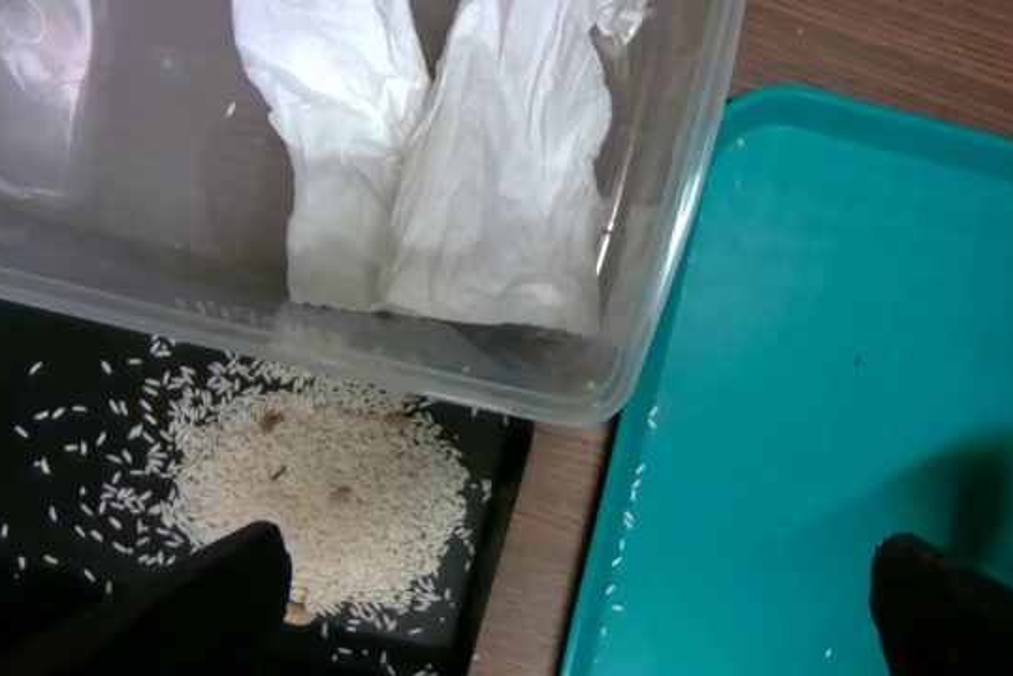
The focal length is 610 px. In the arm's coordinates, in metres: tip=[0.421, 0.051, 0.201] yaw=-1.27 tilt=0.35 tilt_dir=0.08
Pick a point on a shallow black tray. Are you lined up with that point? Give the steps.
Shallow black tray: pixel (27, 336)
Spot straight below the gripper: (555, 409)
Gap right in the picture ~ -0.239 m
Gap up in the picture ~ 0.013 m
Picture right, in the arm's axes = (cos(yaw), sin(yaw)) = (cos(-1.27), sin(-1.27)) = (0.296, -0.955)
Picture up, in the arm's axes = (-sin(yaw), cos(yaw)) = (0.955, 0.296)
Move = gap right * picture right + gap up * picture up = -0.239 * (0.296, -0.955) + 0.013 * (0.955, 0.296) = (-0.058, 0.232) m
Target = tip + move = (0.421, 0.051) + (-0.058, 0.232) = (0.363, 0.283) m
Length of the move = sqrt((-0.058)**2 + 0.232**2) = 0.239 m
Lined up (within 0.02 m)? 0.239 >= 0.02, so no
